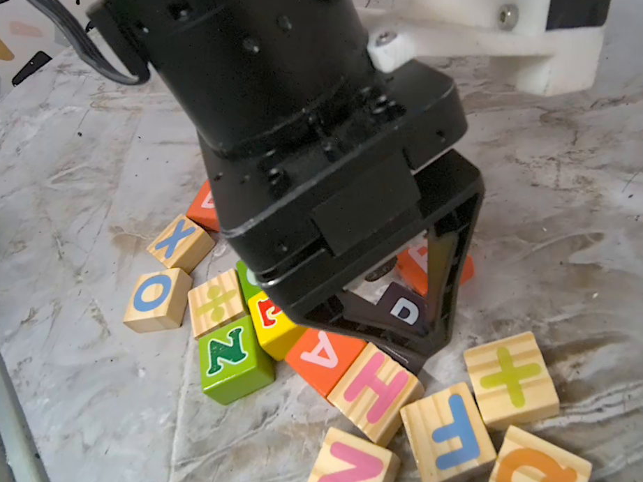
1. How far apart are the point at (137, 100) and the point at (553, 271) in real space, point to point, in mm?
Around 393 millimeters, point to point.
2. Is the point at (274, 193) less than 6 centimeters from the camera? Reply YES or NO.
NO
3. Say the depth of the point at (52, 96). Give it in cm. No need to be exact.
The point at (52, 96) sits about 53 centimeters away.
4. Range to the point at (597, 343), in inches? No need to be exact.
Somewhere near 7 inches.
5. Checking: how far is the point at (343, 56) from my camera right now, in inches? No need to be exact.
That's 5 inches.
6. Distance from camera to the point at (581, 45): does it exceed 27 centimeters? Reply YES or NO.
NO
